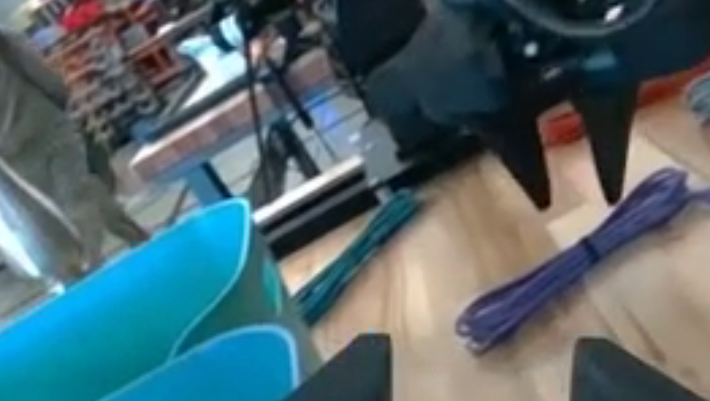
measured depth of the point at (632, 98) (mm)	408
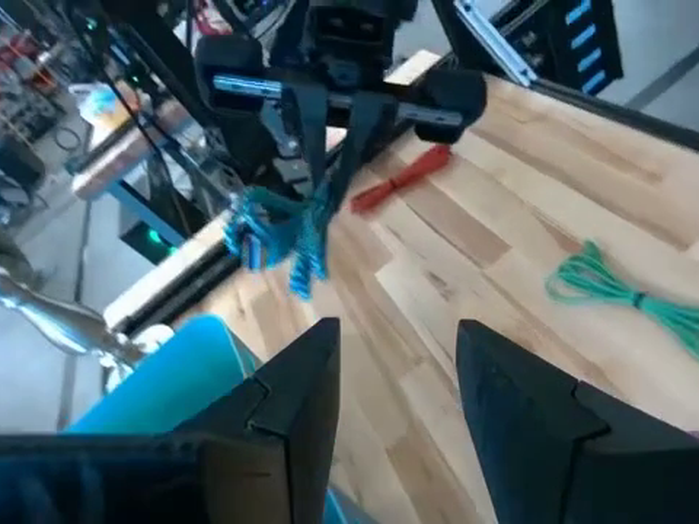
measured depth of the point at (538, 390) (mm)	71
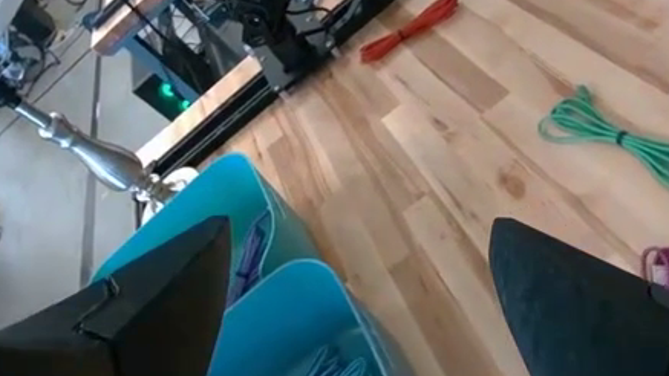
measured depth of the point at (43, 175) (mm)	3897
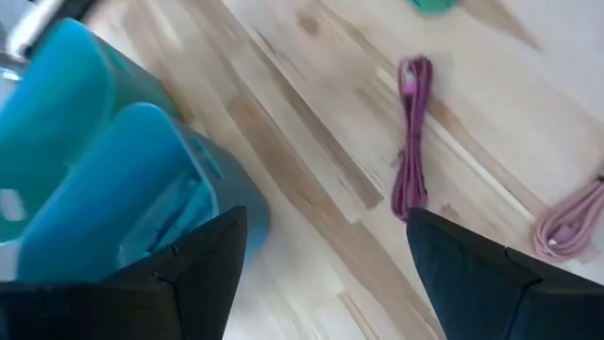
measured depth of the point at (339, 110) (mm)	363
